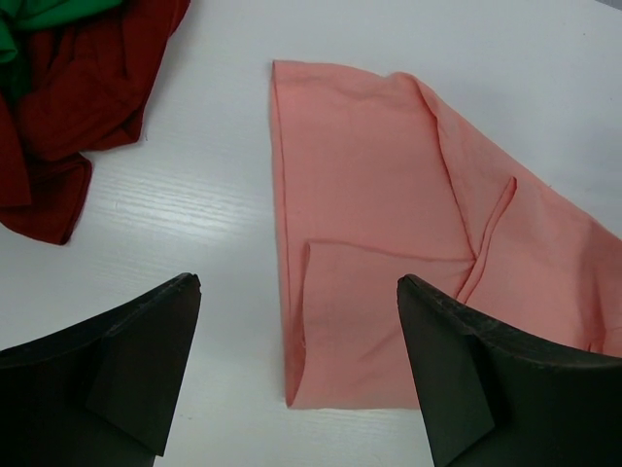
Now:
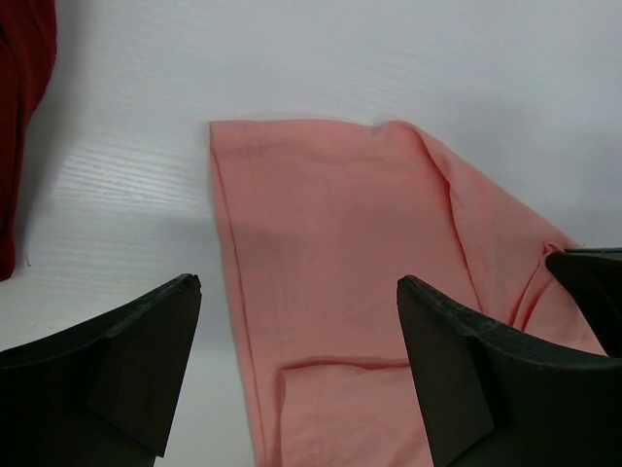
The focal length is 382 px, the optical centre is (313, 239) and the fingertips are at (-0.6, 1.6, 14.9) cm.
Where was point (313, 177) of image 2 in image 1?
[340, 105]
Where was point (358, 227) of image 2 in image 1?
[369, 145]
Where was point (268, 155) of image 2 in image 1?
[310, 86]
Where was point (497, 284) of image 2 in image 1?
[474, 201]
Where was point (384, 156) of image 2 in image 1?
[391, 95]
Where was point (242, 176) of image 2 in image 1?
[291, 99]
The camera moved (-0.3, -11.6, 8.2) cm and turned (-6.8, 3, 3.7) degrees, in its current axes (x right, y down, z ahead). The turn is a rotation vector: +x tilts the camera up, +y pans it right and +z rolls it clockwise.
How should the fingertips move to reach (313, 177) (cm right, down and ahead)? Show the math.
Same point in image 1: (340, 105)
Lens distortion: small
Corrected for the turn = (340, 105) rotated by (6.8, -3, -3.7) degrees = (310, 51)
Disparity in y = 51 - 177 = -126 px
Pixels from centre = 51 - 239 = -188 px
Depth = (focal length · move down - pixels from centre · move ahead) / disparity = (382 · (-11.6) - (-188) · 8.2) / (-126) = (-4431.2 - (-1541.6)) / (-126) = -2889.6 / (-126) = 22.9 cm
Right of the camera = (x - centre x) · depth / focal length = (313 - 313) · 22.9 / 382 = 0.0 cm
Down from the camera = (y - centre y) · depth / focal length = (177 - 239) · 22.9 / 382 = -3.7 cm
Offset = (right, down, depth) - fingertips = (0.0, -3.7, 22.9) - (-0.6, 1.6, 14.9) = (0.6, -5.3, 8.0) cm
Between the fingers? no
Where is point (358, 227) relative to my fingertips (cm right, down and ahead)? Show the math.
Same point in image 1: (369, 145)
Lens distortion: small
Corrected for the turn = (369, 145) rotated by (6.8, -3, -3.7) degrees = (343, 93)
Disparity in y = 93 - 227 = -134 px
Pixels from centre = 93 - 239 = -146 px
Depth = (focal length · move down - pixels from centre · move ahead) / disparity = (382 · (-11.6) - (-146) · 8.2) / (-134) = (-4431.2 - (-1197.2)) / (-134) = -3234 / (-134) = 24.1 cm
Right of the camera = (x - centre x) · depth / focal length = (358 - 313) · 24.1 / 382 = 2.8 cm
Down from the camera = (y - centre y) · depth / focal length = (227 - 239) · 24.1 / 382 = -0.8 cm
Offset = (right, down, depth) - fingertips = (2.8, -0.8, 24.1) - (-0.6, 1.6, 14.9) = (3.4, -2.4, 9.2) cm
Between the fingers? no
